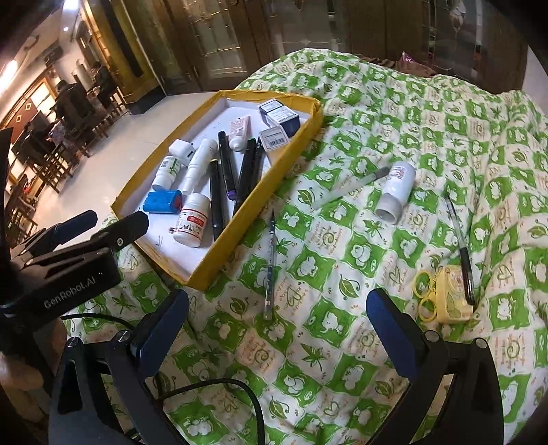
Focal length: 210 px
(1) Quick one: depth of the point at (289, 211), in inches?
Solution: I'd estimate 10 in.
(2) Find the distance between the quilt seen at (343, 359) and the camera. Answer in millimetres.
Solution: 155 mm from the camera.
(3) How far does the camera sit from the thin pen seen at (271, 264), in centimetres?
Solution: It's 22 cm away.
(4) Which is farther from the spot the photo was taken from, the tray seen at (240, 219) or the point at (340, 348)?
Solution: The tray seen at (240, 219).
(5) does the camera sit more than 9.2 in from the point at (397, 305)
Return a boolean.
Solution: False
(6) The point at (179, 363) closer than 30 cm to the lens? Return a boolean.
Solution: True
